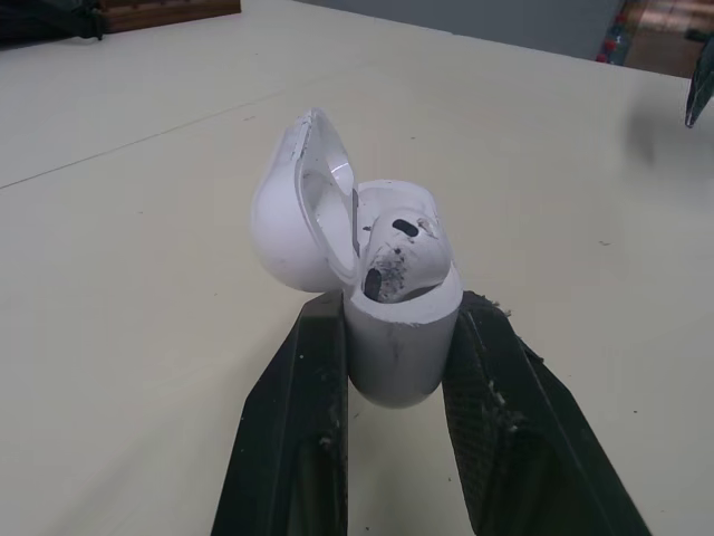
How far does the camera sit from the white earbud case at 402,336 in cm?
7.0 centimetres
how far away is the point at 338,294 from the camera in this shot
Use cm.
7.7 centimetres
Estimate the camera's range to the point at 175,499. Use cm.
11.1 centimetres
